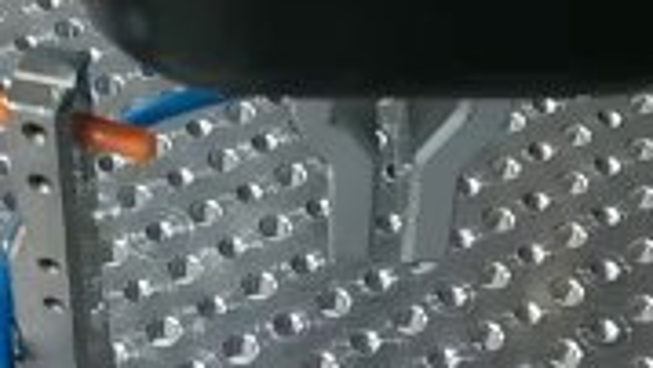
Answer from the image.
Who's farther from the camera here, pixel (x=490, y=304) or the metal clip post seen at (x=56, y=231)? pixel (x=490, y=304)
If I drew a straight line from the metal clip post seen at (x=56, y=231) to pixel (x=490, y=304), how long would it be in cm? Digits only. 20.2
Camera distance of pixel (x=257, y=103) in cm? Digits only. 33.4
please estimate depth for pixel (x=41, y=340)
Report lengths in cm. Digits only. 12.4
In this picture, how far from the camera is pixel (x=479, y=194) in cm? Digits only. 31.9
Find the depth of pixel (x=23, y=366). Report lengths in cm. Digits only. 13.0
Range to pixel (x=505, y=224) in cm? Digits only. 31.2
What distance is pixel (x=625, y=293) from the camera at in cm? Digits only. 30.1
